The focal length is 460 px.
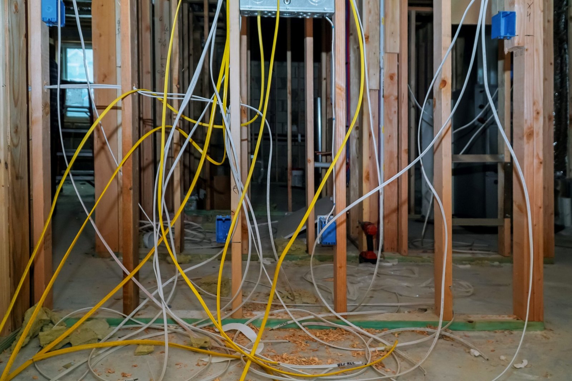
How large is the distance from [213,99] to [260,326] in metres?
0.81

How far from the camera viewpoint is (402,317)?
1681 mm

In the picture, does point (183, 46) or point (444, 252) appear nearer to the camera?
point (444, 252)

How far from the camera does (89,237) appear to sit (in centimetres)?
340

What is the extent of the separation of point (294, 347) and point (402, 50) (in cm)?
203

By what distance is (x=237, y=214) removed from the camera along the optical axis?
1.57 m

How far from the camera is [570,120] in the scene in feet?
11.5

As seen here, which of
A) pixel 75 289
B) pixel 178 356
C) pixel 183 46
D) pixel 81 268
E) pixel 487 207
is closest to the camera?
pixel 178 356

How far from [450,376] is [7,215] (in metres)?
1.44

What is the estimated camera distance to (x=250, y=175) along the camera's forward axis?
1.58 metres

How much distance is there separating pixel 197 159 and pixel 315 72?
291 cm

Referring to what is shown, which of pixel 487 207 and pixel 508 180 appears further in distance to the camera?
pixel 487 207

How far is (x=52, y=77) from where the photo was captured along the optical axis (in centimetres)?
448

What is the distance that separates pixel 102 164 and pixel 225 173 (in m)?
4.05

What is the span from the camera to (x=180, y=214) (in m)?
2.83

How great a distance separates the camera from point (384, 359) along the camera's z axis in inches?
55.4

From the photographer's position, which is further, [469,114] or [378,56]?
[469,114]

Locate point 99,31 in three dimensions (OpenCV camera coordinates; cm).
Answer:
(-109, -92, 271)

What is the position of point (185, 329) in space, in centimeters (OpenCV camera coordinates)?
(-34, 47, 158)

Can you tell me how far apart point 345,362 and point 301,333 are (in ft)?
0.91

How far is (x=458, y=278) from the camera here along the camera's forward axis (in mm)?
2398

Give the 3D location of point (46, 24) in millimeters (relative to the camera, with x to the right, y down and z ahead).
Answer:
(-838, -580, 1622)

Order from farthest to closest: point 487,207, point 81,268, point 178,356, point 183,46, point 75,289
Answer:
point 183,46, point 487,207, point 81,268, point 75,289, point 178,356
